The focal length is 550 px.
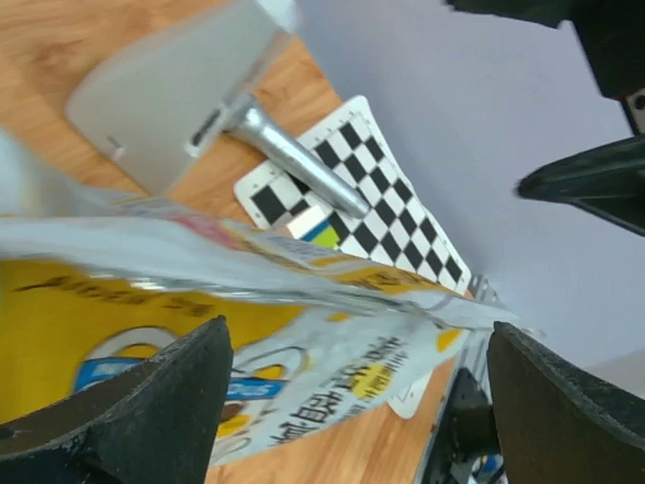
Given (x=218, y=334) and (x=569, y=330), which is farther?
(x=569, y=330)

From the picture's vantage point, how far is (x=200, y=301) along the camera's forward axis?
19.3cm

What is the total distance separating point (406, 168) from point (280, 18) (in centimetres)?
52.3

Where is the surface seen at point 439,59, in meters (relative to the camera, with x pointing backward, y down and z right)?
(-0.775, -0.257, 0.166)

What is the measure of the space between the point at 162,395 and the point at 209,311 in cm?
10.1

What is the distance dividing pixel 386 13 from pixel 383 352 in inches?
24.38

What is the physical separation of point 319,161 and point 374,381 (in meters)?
0.439

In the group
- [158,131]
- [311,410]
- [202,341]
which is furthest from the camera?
[158,131]

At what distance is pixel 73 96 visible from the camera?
0.466 metres

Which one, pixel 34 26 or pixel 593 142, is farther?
pixel 593 142

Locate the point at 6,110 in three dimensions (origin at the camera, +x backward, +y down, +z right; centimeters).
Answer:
(-43.7, -9.9, -23.8)

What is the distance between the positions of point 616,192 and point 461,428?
556 mm

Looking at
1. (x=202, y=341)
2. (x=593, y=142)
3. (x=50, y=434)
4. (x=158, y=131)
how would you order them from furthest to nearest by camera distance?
(x=593, y=142), (x=158, y=131), (x=202, y=341), (x=50, y=434)

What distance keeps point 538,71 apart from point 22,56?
1.964 feet

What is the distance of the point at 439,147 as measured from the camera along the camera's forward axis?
84.1 cm

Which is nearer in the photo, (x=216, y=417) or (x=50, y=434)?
(x=50, y=434)

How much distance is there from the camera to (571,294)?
879 millimetres

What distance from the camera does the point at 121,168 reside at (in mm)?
488

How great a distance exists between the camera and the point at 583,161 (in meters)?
0.162

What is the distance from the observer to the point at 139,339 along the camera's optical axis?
201 mm

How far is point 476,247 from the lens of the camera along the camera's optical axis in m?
0.908

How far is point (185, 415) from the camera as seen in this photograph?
0.110 metres

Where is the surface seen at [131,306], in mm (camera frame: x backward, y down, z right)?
(-189, 22, -64)
